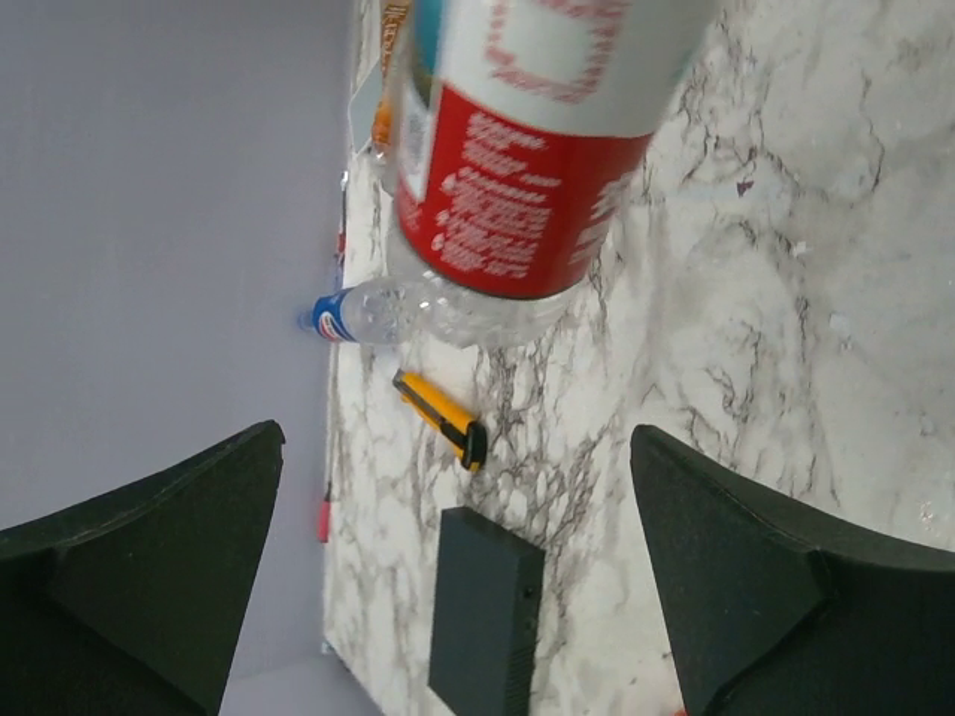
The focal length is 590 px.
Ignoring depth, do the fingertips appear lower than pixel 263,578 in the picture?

No

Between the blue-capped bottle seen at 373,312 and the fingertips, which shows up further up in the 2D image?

The blue-capped bottle seen at 373,312

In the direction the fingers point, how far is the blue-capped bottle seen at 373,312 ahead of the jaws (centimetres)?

31.2 cm

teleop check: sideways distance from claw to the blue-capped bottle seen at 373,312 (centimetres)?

Left 9.6 cm

